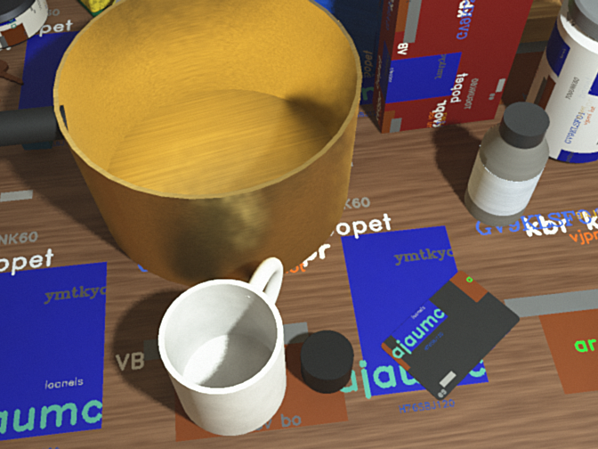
Kindly provide the distance between the mug near (228, 351) and the bottle near (508, 166).
(A) 133mm (B) 226mm (C) 46mm (D) 79mm
B
What's the range from the camera to the bottle near (508, 166)?
(A) 298mm (B) 476mm
B
Tell me the distance from the viewpoint to pixel (439, 359).
(A) 473mm (B) 223mm
A
I want to know how far the cylinder near (327, 362) is from the camera.
(A) 447mm (B) 893mm
A
Give the depth of the mug near (228, 351) relative to the camera.
(A) 949mm (B) 474mm (C) 1899mm
B
